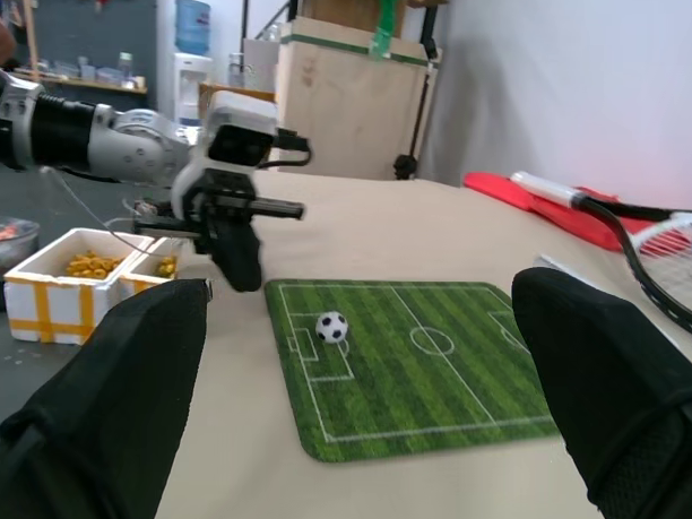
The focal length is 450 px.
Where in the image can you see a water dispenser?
(193, 60)

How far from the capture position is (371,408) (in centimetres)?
25.7

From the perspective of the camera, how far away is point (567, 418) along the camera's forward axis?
81 mm

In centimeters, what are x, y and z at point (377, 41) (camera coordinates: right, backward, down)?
(7.5, -105.9, -52.1)

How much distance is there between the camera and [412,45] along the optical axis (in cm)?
110.9

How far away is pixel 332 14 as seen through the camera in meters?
1.074

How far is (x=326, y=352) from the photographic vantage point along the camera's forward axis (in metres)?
0.302

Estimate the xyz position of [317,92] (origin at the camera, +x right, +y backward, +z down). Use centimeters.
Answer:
(-7.1, -112.0, -42.2)

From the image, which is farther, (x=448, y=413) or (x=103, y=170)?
(x=103, y=170)

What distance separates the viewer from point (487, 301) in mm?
413

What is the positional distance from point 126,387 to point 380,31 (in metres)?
1.138

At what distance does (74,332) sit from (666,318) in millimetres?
1468

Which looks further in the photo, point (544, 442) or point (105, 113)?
point (105, 113)

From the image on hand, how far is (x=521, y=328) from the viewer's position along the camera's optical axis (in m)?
0.097

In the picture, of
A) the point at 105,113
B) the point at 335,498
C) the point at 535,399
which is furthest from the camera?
the point at 105,113

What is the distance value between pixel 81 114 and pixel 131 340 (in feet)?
1.166

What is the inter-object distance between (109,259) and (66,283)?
0.299 metres

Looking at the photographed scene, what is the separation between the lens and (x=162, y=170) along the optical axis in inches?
14.76
